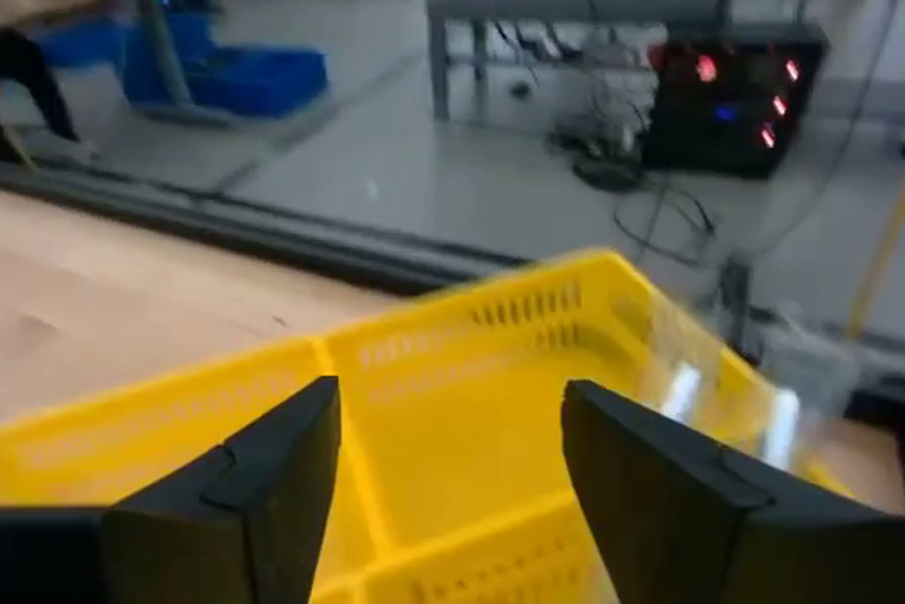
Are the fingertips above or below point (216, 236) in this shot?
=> Below
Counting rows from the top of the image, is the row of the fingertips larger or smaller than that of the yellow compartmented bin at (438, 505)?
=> Smaller
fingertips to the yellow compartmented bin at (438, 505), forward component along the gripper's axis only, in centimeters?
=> Approx. 9.7 cm
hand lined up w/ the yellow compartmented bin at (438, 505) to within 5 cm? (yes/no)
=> No
